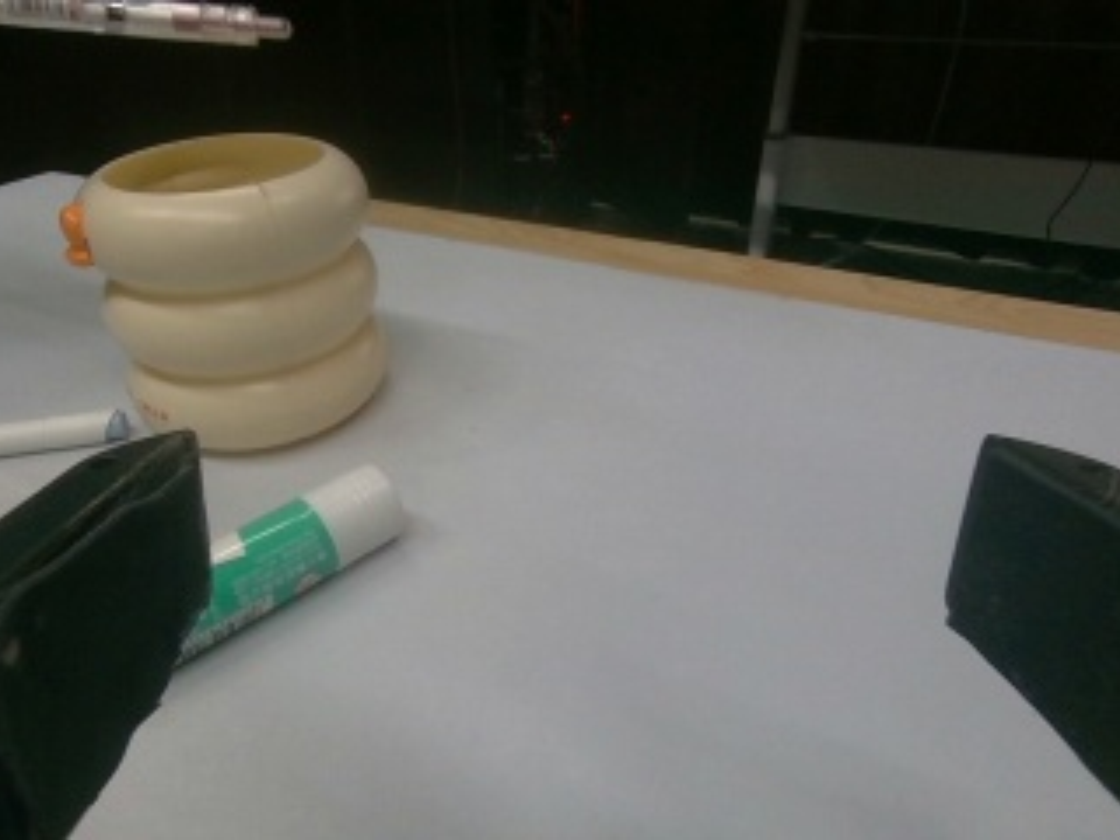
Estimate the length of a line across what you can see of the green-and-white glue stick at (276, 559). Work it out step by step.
Actual span: about 2.4 cm
Edges: (254, 522), (297, 594)
Apparent span = sqrt((297 - 254)^2 + (594 - 522)^2) = 84 px
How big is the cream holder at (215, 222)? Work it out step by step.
Actual span: about 9.3 cm
Edges: (104, 309), (371, 275)
Apparent span = sqrt((371 - 104)^2 + (309 - 275)^2) = 269 px
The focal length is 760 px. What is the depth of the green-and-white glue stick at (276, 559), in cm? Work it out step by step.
Distance = focal length * actual span / apparent span = 760 * 2.4 / 84 = 21.7 cm
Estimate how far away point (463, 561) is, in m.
0.24
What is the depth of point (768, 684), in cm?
19.7
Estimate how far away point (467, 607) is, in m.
0.22
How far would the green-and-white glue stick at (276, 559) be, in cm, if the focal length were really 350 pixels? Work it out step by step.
Distance = focal length * actual span / apparent span = 350 * 2.4 / 84 = 10.0 cm
